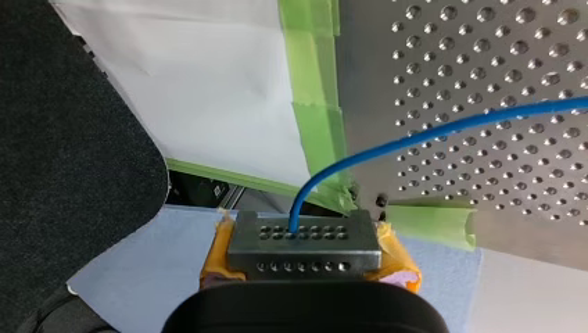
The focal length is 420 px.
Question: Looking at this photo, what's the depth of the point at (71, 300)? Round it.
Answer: ~77 centimetres

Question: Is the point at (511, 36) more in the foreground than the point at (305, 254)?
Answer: no

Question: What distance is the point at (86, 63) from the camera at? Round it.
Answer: ~46 centimetres

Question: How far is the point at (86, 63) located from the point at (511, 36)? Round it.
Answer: ~41 centimetres

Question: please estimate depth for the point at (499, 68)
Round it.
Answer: ~26 centimetres

